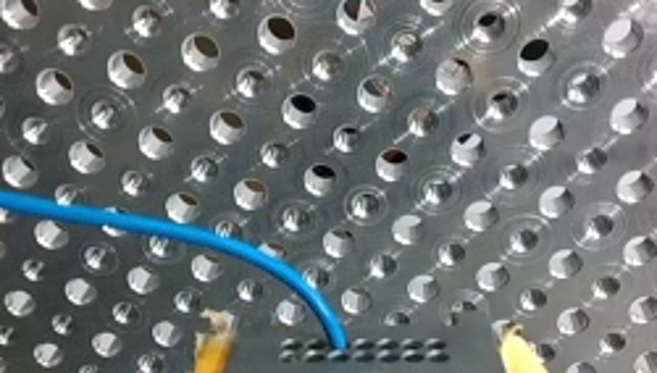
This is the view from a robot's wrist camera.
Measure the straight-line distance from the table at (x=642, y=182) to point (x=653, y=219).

About 1.2 centimeters

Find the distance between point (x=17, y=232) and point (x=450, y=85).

About 13.0 centimeters

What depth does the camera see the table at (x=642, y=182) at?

About 20.7 centimeters

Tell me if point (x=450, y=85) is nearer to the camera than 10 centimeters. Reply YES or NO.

NO

